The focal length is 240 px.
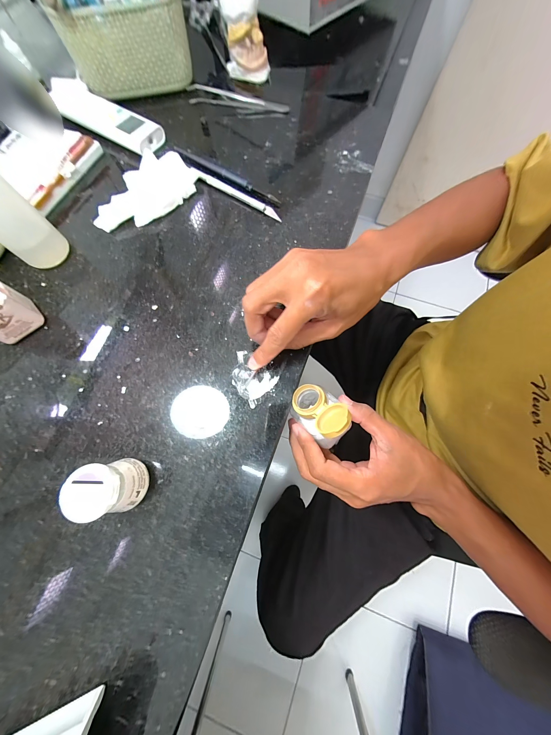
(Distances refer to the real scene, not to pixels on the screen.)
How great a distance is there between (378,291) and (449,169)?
4.253 feet

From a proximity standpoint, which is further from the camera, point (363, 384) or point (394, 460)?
point (363, 384)

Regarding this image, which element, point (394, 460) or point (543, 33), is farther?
point (543, 33)

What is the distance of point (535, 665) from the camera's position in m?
0.252

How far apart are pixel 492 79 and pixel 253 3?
0.946 meters

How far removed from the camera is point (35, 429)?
0.703 ft

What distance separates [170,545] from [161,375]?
0.139 meters

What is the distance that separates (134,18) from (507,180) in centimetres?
48.3

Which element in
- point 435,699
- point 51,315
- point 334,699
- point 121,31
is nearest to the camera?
point 51,315

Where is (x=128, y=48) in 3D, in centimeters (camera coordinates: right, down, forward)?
(-19.5, -42.3, 32.1)

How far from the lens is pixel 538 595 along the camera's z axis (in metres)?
0.221

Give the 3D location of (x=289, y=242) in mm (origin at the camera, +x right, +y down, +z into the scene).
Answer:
(17, -144, 281)

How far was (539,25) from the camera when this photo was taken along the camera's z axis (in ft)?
2.350

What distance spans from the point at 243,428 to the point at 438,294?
20.26 inches

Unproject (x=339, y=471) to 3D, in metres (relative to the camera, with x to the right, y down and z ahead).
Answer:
(0.053, 0.085, 0.200)

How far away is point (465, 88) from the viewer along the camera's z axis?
78.4cm

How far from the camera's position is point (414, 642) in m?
0.727

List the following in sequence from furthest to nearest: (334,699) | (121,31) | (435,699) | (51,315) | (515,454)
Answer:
1. (334,699)
2. (435,699)
3. (121,31)
4. (51,315)
5. (515,454)

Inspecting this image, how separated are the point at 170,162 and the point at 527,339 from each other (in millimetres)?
432

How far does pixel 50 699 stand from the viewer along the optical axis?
0.519 feet

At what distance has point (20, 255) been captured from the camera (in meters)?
0.248

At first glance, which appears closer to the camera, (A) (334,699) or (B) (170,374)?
(B) (170,374)

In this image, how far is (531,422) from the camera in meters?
0.196
